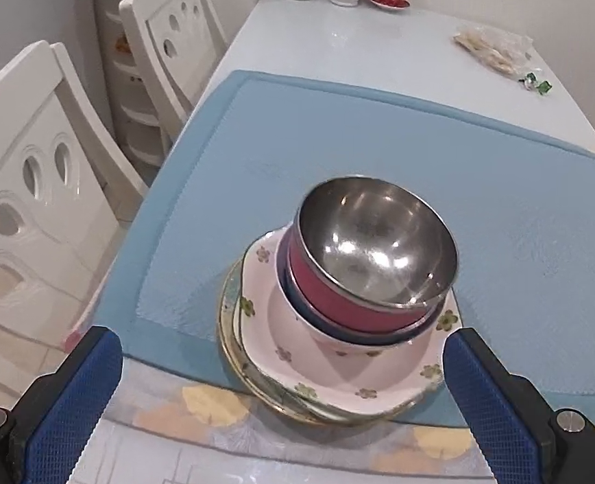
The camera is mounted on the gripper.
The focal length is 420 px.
Prompt: checking depth order, the spot at pixel column 584, row 20 or the spot at pixel column 99, row 335 nearer the camera? Answer in a sentence.
Response: I'd say the spot at pixel column 99, row 335.

Prompt: Tell me the distance between the spot at pixel column 105, row 51 and the spot at pixel column 153, row 220. I need it in cm. Tell me briefly.
Response: 106.2 centimetres

Prompt: Estimate depth: the spot at pixel column 219, row 318. I need it in cm. Answer in a sentence.
Response: That's 33.2 centimetres.

Prompt: Going by depth from the camera, is the spot at pixel column 153, row 220 the nearer one relative to the spot at pixel column 241, row 371? Yes or no?
Response: No

Prompt: please estimate depth for the spot at pixel column 576, row 1
I need it in cm. Tell me briefly.
Response: About 89.8 centimetres from the camera.

Prompt: How far away does the spot at pixel column 105, row 51 sit from the point where this was shot, in cm? Tell me briefly.
Response: Around 116.6 centimetres.

